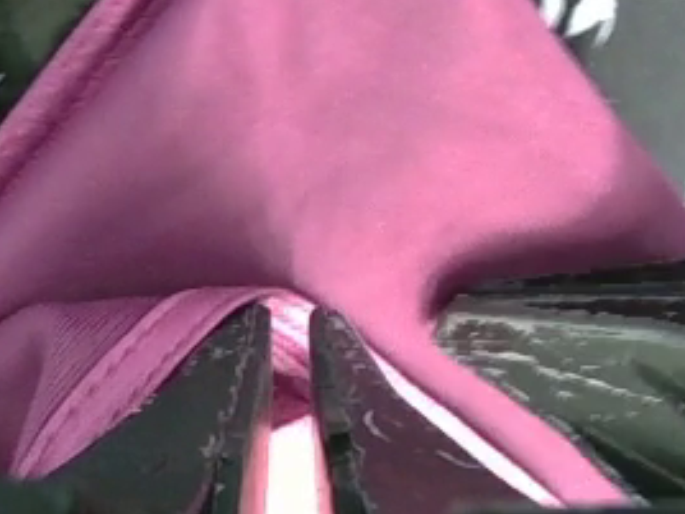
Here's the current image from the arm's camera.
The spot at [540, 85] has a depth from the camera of 15.4 cm.
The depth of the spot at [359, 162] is 15.0 cm.
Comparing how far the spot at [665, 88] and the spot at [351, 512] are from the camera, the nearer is the spot at [351, 512].
